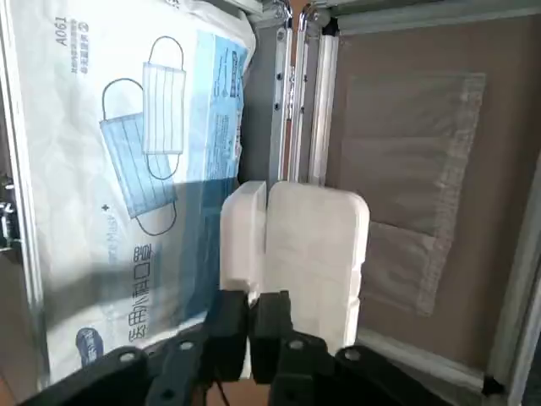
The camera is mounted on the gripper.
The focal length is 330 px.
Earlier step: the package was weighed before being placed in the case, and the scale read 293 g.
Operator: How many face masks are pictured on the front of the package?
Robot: Two masks
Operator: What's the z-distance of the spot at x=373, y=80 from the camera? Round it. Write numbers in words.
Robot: Twenty-three centimetres
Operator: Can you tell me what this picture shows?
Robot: A black gripper is at a white plastic box inside an open metal-framed case, beside a blue and white package of face masks and a brownish-grey panel with a fabric pocket.
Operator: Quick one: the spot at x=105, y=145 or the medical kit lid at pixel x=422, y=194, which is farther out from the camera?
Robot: The medical kit lid at pixel x=422, y=194
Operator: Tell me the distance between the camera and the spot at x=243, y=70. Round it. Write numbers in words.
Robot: Twenty-two centimetres
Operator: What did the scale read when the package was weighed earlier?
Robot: The scale read 293 g.
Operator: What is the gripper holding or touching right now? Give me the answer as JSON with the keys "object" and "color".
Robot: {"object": "plastic box", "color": "white"}
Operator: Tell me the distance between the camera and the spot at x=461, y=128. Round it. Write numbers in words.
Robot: Twenty centimetres
